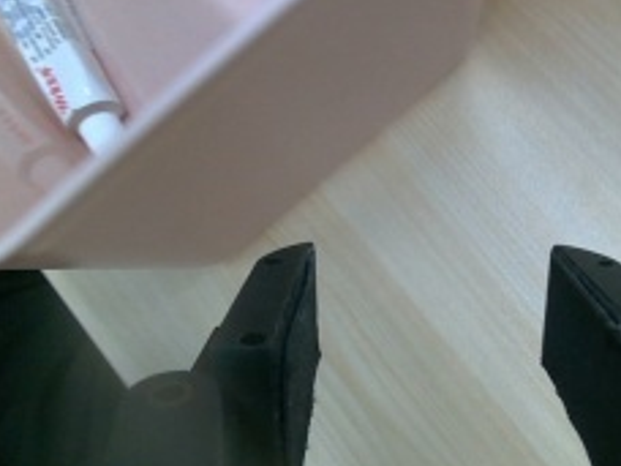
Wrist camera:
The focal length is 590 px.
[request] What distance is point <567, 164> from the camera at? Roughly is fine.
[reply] About 0.22 meters.
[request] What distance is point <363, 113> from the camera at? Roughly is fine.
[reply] About 0.19 meters.
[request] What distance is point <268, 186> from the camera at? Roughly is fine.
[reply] About 0.19 meters.
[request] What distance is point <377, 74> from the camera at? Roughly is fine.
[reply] About 0.17 meters.
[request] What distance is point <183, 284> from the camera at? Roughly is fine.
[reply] About 0.24 meters.
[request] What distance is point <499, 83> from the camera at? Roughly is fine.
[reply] About 0.22 meters.
